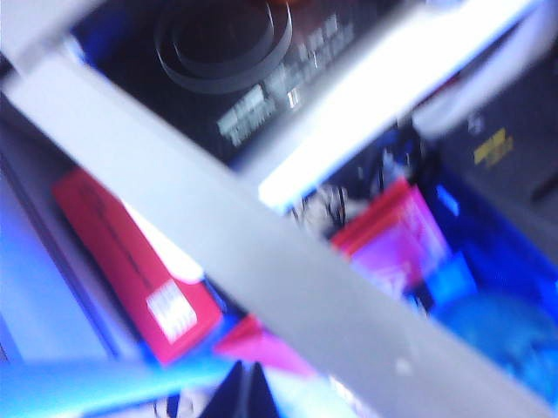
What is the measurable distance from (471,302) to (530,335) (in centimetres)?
10.7

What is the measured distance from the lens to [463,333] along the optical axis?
53.3cm

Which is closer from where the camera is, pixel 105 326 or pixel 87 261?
pixel 105 326

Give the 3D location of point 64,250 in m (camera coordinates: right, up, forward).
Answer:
(-0.310, -0.057, 0.557)

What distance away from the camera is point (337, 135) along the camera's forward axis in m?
0.452

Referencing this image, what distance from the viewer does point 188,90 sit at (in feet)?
1.433

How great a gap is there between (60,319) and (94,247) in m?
0.185

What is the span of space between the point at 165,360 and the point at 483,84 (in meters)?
0.679

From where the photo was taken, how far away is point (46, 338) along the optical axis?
41.5 cm

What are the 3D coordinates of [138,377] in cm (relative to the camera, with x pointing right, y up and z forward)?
(-19.2, -21.7, 51.5)

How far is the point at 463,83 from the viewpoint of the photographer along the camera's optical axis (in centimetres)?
68.1

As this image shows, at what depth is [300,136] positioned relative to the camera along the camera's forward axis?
0.442m

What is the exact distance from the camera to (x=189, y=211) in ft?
0.574

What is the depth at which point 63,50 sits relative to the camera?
0.204 meters

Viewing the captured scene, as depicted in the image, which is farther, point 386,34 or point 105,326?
point 105,326

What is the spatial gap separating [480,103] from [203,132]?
21.18 inches

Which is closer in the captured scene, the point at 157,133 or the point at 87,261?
the point at 157,133

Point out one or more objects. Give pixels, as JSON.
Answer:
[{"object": "door", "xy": [261, 252]}]
